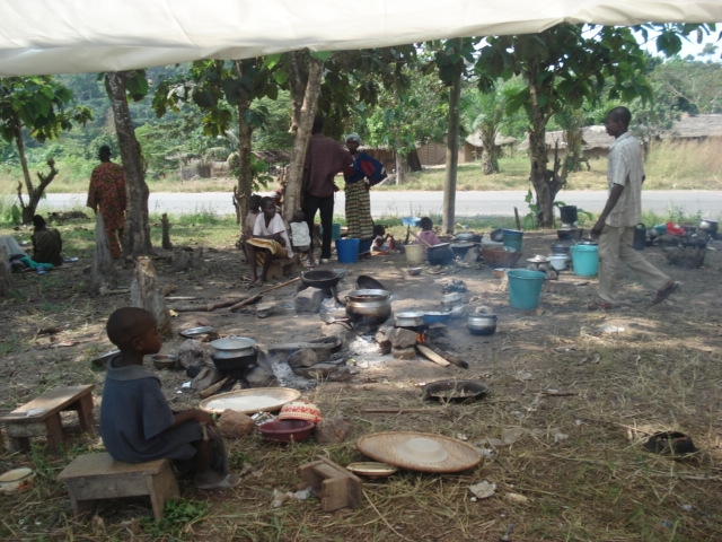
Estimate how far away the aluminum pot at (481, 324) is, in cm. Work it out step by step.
Edge pixels: (466, 324), (496, 324)
Physical size ≈ 28.0 cm
Apparent size = 496 - 466 = 30 px
Focal length ≈ 670 px
Depth = focal length * physical size / apparent size = 670 * 28.0 / 30 = 625.3 cm
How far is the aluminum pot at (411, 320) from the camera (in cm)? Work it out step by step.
Edge pixels: (394, 320), (424, 319)
Physical size ≈ 26.2 cm
Apparent size = sqrt((424 - 394)^2 + (320 - 319)^2) = 30 px
Depth = focal length * physical size / apparent size = 670 * 26.2 / 30 = 585.1 cm
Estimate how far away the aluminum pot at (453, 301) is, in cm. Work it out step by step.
Edge pixels: (440, 301), (463, 301)
Physical size ≈ 23.3 cm
Apparent size = 463 - 440 = 23 px
Depth = focal length * physical size / apparent size = 670 * 23.3 / 23 = 678.7 cm
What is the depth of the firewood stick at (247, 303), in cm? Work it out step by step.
Edge pixels: (227, 310), (262, 296)
Physical size ≈ 42.2 cm
Apparent size = sqrt((262 - 227)^2 + (310 - 296)^2) = 38 px
Depth = focal length * physical size / apparent size = 670 * 42.2 / 38 = 744.1 cm
